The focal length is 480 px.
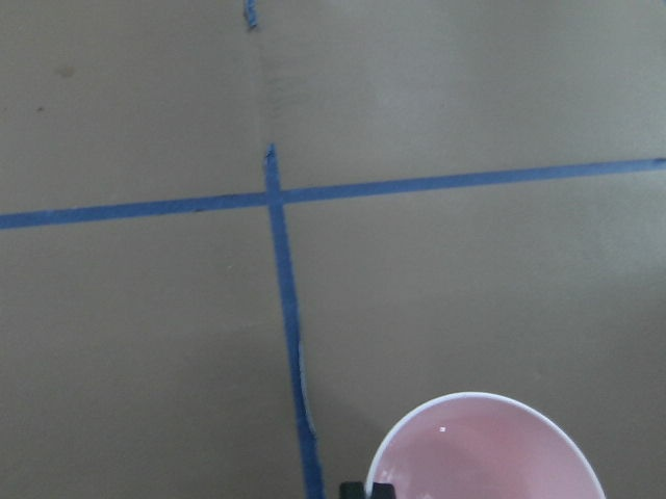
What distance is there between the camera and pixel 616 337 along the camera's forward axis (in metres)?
0.330

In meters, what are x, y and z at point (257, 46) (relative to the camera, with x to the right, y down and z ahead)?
(-0.059, -0.161, 0.377)

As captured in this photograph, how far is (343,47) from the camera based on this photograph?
0.391 metres

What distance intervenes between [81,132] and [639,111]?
443 mm

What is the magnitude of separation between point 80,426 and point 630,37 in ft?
1.798

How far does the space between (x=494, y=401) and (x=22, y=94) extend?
1.181ft

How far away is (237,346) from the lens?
0.294 metres

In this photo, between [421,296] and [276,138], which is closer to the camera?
[421,296]

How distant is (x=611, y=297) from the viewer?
0.342 metres

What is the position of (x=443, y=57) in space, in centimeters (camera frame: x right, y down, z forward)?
(9.2, -16.2, 40.3)

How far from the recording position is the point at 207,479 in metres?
0.267

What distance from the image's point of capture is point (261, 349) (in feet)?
0.968

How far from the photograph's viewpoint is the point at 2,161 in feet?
1.044

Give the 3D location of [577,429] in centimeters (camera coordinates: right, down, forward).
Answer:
(15.2, 11.1, 30.2)

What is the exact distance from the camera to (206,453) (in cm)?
27.1

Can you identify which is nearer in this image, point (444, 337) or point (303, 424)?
point (303, 424)

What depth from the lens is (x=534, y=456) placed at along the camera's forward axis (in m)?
0.213

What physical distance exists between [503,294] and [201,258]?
20.4 centimetres

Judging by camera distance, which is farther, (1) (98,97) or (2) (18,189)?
(1) (98,97)

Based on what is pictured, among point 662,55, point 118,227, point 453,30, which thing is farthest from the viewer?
point 662,55

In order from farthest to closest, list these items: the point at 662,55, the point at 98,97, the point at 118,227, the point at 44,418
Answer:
the point at 662,55 > the point at 98,97 > the point at 118,227 > the point at 44,418

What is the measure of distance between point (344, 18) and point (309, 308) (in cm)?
25.3

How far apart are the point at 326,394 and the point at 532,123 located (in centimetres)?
27.0
